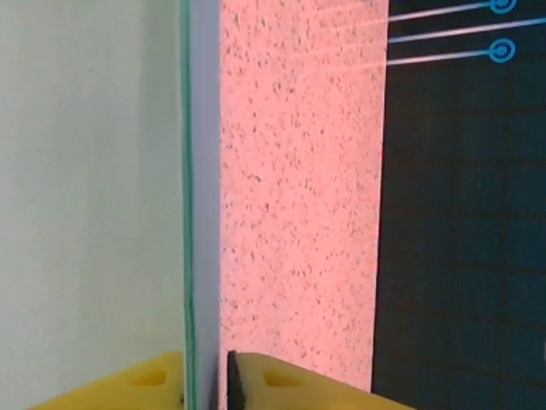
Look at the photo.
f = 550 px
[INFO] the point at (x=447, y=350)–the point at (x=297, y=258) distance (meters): 0.158
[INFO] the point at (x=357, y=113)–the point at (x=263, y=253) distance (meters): 0.153
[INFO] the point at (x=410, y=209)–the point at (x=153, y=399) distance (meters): 0.389
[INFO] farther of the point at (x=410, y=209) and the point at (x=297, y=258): point at (x=410, y=209)
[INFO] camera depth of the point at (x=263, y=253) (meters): 0.308
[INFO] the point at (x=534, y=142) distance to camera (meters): 0.400
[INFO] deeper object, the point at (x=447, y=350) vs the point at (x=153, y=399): point at (x=447, y=350)
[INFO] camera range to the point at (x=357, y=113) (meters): 0.409
